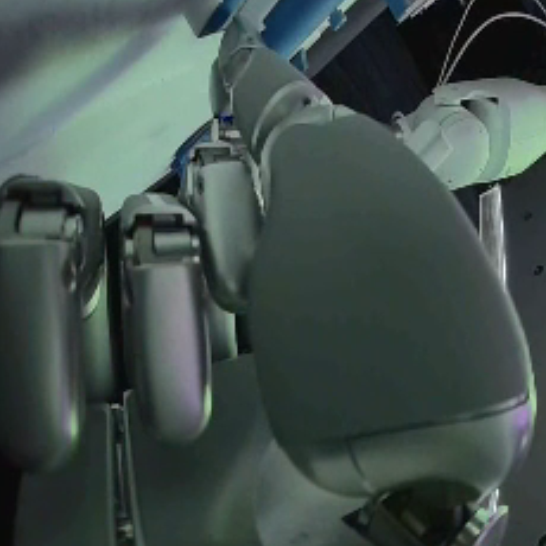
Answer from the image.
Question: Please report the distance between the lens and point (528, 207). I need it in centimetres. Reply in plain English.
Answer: Point (528, 207) is at a depth of 213.1 cm.

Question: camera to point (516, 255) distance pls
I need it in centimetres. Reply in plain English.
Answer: Point (516, 255) appears at a camera distance of 206.2 cm.

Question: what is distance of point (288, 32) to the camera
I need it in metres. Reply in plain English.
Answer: Point (288, 32) has a depth from the camera of 0.126 m.

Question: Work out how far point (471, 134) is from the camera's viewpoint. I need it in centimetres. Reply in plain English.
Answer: Point (471, 134) has a depth from the camera of 32.4 cm.

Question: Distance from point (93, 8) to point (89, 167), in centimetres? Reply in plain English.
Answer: Taking depth into account, point (89, 167) and point (93, 8) are 11.5 cm apart.

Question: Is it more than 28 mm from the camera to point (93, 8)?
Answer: yep

